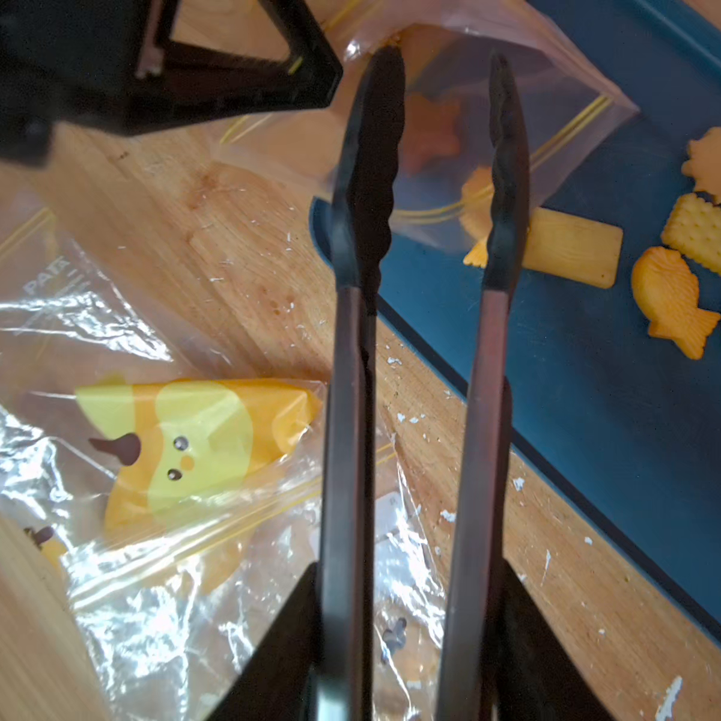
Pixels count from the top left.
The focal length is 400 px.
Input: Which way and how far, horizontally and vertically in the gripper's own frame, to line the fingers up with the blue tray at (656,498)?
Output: Right 14.4 cm; down 9.0 cm.
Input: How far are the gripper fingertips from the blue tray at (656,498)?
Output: 20.5 cm.
